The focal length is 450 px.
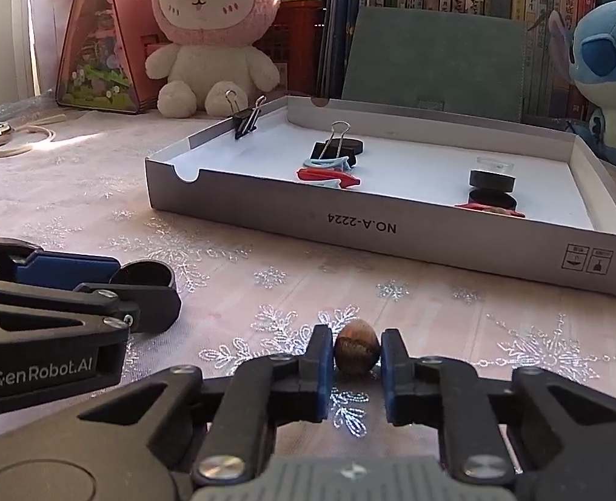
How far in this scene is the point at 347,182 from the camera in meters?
0.32

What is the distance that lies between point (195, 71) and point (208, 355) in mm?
439

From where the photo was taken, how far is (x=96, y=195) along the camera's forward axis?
1.033 ft

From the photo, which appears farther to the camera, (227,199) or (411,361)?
(227,199)

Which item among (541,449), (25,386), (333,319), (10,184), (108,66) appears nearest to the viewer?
(541,449)

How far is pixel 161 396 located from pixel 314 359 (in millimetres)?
41

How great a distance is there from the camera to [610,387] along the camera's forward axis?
151mm

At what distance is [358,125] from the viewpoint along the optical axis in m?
0.45

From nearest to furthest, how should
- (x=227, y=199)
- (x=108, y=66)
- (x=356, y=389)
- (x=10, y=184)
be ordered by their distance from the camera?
1. (x=356, y=389)
2. (x=227, y=199)
3. (x=10, y=184)
4. (x=108, y=66)

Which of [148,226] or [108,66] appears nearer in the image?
[148,226]

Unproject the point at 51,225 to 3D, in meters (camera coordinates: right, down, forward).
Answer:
(-0.175, -0.014, 0.272)

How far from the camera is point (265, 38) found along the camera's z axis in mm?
595

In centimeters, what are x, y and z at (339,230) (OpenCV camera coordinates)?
(1.7, -1.1, 25.0)

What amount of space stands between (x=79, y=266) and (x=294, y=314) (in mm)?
100

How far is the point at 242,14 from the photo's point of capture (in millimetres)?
478

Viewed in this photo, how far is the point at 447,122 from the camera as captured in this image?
1.354ft

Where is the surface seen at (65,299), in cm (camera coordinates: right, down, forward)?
(-7.5, 1.6, 12.5)

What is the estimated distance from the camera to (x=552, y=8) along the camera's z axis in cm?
46.4

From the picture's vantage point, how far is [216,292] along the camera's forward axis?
0.715 feet

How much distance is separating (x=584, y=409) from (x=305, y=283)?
0.16 metres

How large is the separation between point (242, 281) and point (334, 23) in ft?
1.55

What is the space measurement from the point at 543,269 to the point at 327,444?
14.8 centimetres

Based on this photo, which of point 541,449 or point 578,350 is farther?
point 578,350
